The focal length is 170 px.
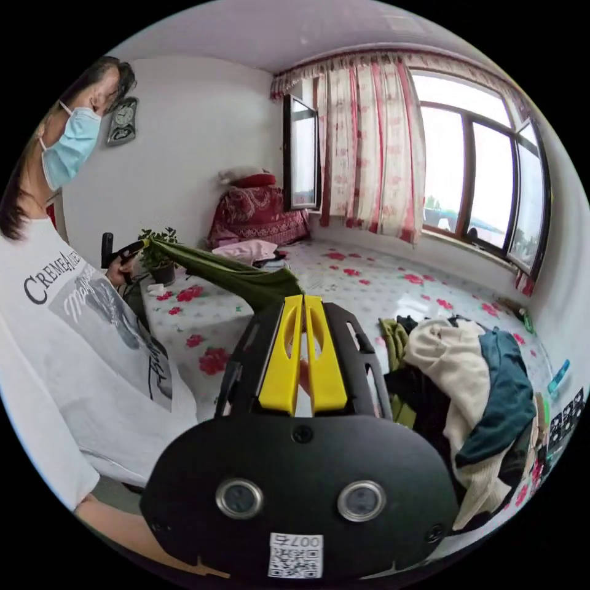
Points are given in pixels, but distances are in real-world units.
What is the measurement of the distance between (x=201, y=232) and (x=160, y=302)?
3.353ft

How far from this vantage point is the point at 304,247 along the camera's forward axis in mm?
1926

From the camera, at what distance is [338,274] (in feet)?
4.382

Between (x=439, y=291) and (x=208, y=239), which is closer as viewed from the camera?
(x=439, y=291)

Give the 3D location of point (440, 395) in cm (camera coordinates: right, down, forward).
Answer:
(40.9, 26.6, 34.6)

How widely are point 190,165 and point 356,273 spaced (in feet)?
6.264

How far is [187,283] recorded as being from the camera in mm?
1198

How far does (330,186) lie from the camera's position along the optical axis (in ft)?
5.624

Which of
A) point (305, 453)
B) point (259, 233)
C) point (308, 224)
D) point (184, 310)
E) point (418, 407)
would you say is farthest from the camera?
point (308, 224)

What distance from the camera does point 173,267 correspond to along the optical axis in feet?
3.813

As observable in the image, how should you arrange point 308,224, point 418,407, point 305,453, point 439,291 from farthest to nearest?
1. point 308,224
2. point 439,291
3. point 418,407
4. point 305,453

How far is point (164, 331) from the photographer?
74.7cm

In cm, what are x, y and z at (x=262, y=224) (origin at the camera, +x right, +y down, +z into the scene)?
(-33.6, -75.8, 160.3)

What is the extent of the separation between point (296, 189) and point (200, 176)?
1.073 m

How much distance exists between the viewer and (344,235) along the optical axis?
1.952m

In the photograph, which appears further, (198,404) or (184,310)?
(184,310)

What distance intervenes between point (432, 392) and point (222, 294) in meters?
1.150

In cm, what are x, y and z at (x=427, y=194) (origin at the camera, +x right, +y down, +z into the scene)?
(145.4, -118.0, 136.9)

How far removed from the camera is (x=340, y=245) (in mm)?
1977

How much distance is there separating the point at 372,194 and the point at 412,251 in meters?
0.735

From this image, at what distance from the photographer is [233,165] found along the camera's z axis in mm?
1505

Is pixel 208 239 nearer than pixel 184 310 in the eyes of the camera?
No

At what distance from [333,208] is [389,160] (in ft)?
2.736
